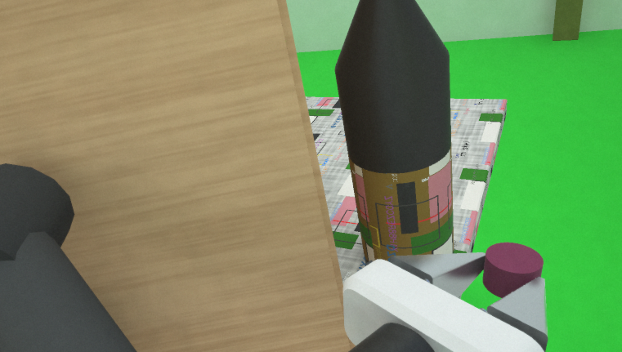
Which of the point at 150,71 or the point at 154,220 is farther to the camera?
the point at 154,220

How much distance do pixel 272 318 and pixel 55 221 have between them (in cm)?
18.1

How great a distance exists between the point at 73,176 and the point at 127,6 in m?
0.111

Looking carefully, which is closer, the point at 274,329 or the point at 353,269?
the point at 274,329

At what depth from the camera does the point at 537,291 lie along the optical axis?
10.43 inches

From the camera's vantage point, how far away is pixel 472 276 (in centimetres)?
30.1

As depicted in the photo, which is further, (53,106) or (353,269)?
(353,269)

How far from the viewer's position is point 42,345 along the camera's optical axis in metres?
0.190

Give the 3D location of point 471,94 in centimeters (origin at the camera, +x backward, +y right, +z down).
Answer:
(-269.0, 89.3, -45.6)

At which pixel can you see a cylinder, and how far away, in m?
(510, 267), 0.286 m

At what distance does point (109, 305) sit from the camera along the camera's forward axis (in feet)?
1.137

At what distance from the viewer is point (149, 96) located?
266 millimetres

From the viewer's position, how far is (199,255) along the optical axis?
0.330 m

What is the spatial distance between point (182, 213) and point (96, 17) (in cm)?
12.8

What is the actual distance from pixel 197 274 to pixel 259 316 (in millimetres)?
64

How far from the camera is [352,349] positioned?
0.746 ft

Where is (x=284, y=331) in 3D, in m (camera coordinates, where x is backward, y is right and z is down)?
(-0.378, -0.022, 0.124)

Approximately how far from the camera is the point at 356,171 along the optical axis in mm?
406
